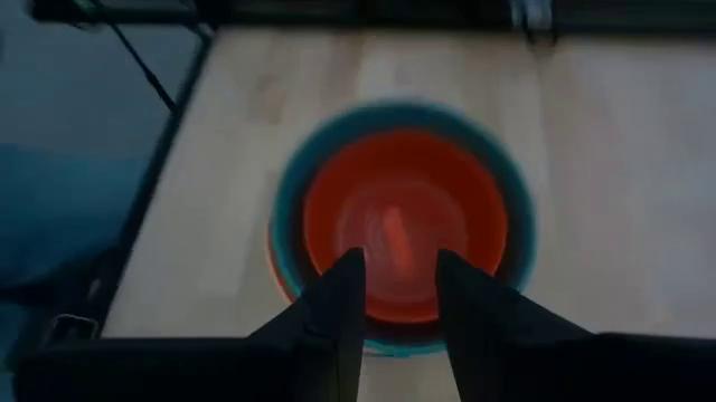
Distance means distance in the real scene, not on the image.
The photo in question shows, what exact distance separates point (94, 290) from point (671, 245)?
21.53 inches

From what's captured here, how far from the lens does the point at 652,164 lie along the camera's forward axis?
0.383 metres

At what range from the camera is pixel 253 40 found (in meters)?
0.491

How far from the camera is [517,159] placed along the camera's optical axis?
0.393 m

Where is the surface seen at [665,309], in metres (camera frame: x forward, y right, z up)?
(0.319, 0.270, -0.094)

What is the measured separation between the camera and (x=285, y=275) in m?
0.197

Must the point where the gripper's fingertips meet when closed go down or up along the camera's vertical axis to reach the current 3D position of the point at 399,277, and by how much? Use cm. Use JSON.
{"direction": "down", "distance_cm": 2.9}

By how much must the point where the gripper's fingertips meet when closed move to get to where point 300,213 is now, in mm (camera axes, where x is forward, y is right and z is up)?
(108, -47, 12)

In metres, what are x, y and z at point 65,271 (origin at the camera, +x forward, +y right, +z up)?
(0.537, -0.442, -0.102)

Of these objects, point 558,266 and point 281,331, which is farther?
point 558,266

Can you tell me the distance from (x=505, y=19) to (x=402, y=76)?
15.9 centimetres

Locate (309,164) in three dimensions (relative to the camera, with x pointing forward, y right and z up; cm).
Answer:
(22.2, -3.1, 2.4)

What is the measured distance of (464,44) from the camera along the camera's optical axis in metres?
0.472

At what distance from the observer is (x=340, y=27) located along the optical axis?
496mm

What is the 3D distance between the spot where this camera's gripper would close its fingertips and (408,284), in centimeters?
12.7

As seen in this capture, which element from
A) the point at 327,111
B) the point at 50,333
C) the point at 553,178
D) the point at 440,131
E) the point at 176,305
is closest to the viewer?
the point at 440,131

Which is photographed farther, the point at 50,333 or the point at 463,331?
the point at 50,333

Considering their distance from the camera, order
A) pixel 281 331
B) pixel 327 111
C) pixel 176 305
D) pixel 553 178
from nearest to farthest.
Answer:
pixel 281 331 < pixel 176 305 < pixel 553 178 < pixel 327 111

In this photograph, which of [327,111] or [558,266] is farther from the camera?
[327,111]

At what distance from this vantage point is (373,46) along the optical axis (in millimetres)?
478

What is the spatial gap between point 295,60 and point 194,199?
221mm

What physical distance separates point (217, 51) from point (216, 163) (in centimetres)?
18.0

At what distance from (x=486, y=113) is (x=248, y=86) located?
291 mm

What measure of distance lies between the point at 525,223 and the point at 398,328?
9.4cm

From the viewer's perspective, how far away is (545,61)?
45.2 cm

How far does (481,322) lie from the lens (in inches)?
2.74

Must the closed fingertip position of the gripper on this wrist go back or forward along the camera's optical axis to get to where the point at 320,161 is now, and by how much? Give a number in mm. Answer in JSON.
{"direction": "forward", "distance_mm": 116}
